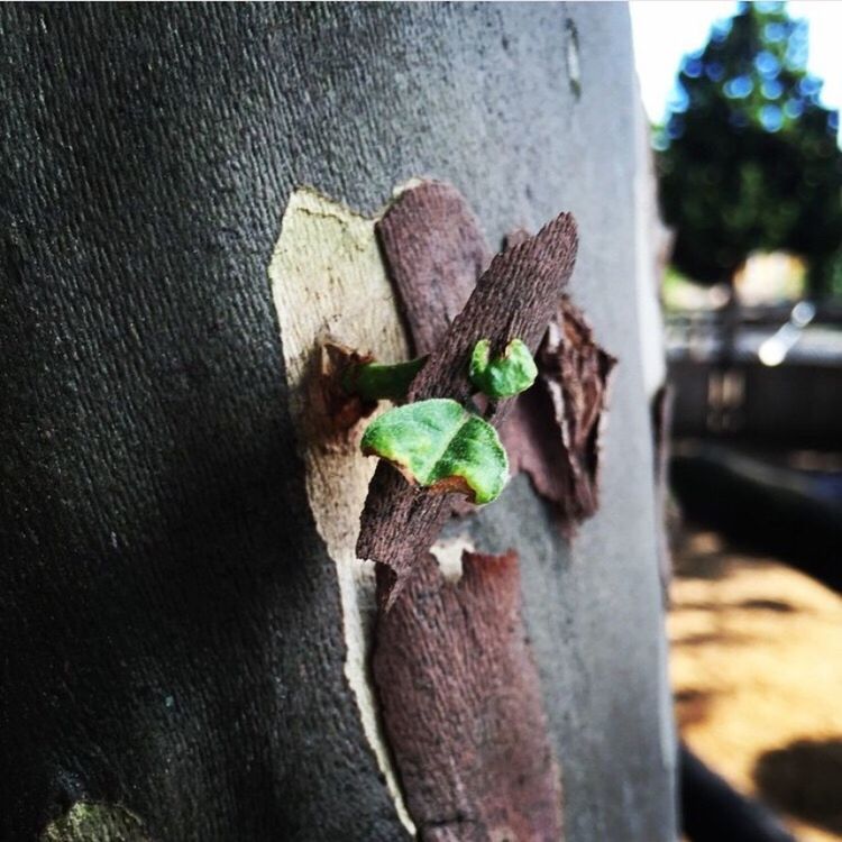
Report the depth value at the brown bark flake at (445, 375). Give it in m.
0.195 meters
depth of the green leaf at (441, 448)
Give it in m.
0.185 meters
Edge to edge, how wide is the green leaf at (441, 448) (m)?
0.012 meters
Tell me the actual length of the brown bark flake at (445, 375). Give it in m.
0.063 meters
